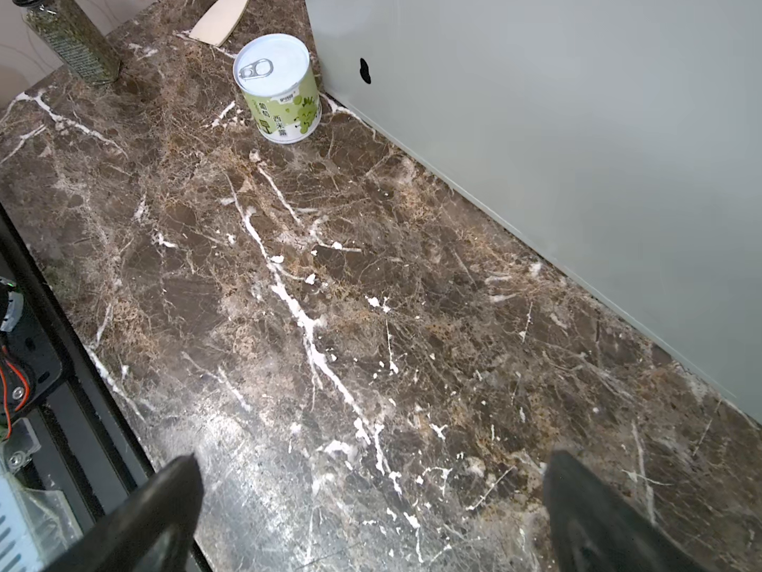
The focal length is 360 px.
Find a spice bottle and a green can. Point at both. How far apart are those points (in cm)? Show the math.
Spice bottle: at (56, 17), depth ≈ 36.6 cm
Green can: at (274, 79), depth ≈ 33.8 cm
Offset across the image ≈ 24.5 cm
Depth offset = 36.6 - 33.8 = 2.8 cm
Total distance = √(offset across the image² + depth offset²) = √(24.5² + 2.8²) = 24.7 cm
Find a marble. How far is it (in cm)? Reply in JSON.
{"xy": [327, 333], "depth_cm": 31.4}
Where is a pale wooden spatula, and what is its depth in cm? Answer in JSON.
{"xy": [211, 30], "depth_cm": 45.1}
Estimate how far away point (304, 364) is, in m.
0.307
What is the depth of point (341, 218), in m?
0.351
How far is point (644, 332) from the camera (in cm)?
29.0
